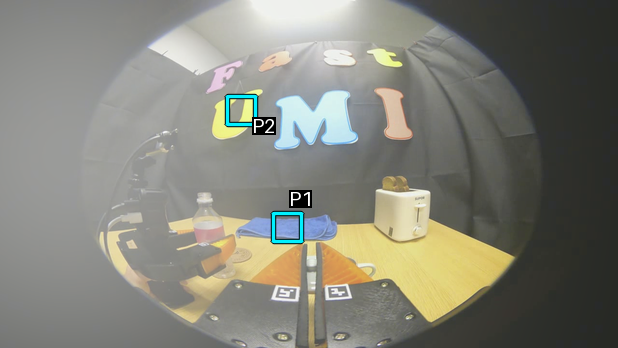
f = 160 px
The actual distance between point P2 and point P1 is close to 671 mm.
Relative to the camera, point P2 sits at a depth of 677 mm.
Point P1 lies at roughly 527 mm from the camera.
